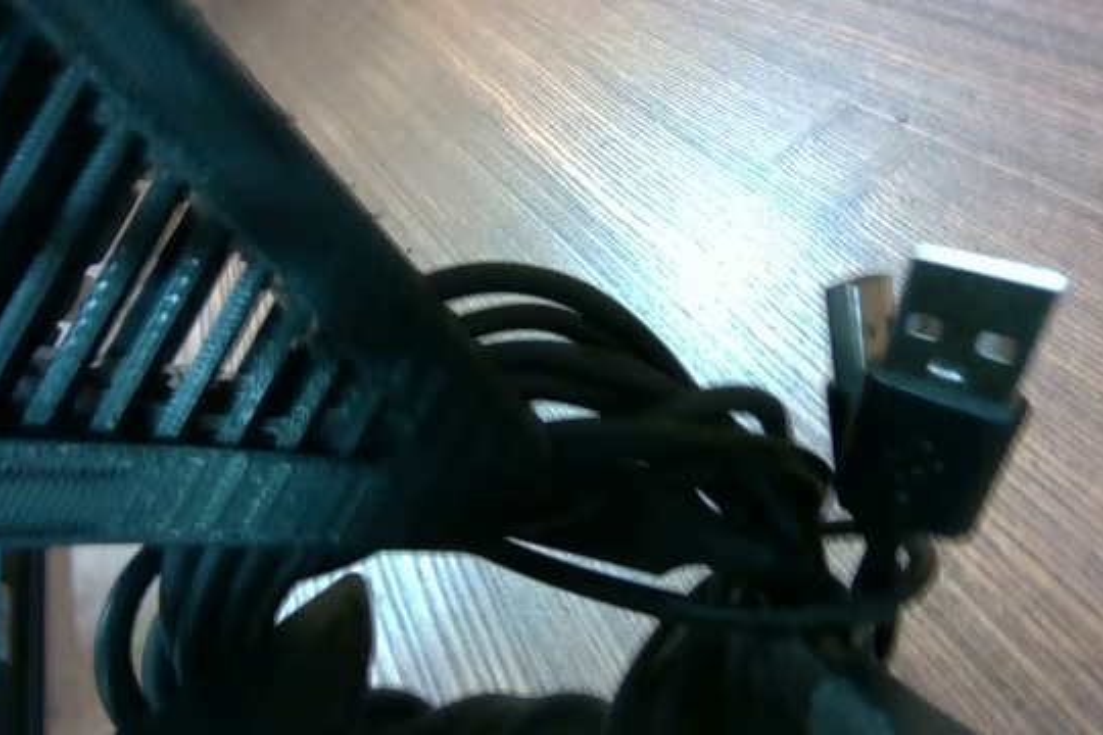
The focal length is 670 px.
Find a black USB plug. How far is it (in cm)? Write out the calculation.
Location: (928, 407)
Edge pixels: (893, 536), (955, 251)
Size in pixels = √((955 - 893)² + (536 - 251)²) = 292 px
Real size ≈ 3.8 cm
Distance = focal length · real size / size in pixels = 670 · 3.8 / 292 = 8.7 cm
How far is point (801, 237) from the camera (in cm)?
24.2
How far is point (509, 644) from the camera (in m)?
0.223
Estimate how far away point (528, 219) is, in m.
0.311
